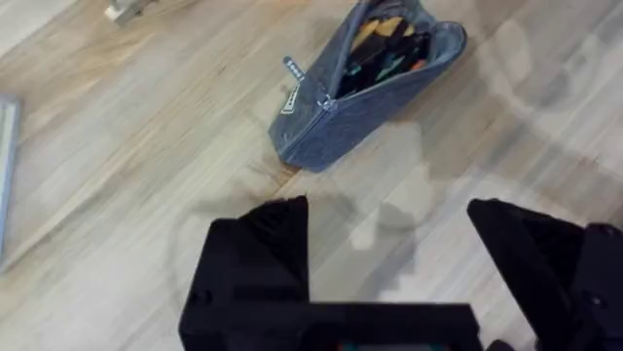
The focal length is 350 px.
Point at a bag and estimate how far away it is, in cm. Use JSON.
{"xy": [323, 122], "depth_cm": 32.3}
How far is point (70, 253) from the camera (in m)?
0.37
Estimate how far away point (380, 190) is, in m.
0.41
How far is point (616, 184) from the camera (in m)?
0.43
